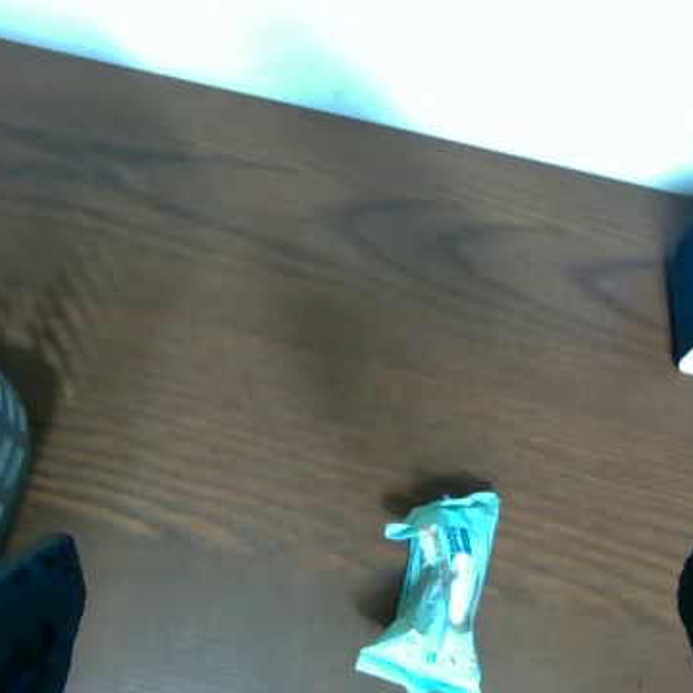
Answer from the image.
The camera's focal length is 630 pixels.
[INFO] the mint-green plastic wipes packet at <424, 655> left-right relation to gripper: Right.
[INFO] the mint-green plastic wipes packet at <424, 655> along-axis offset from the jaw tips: 17 centimetres.
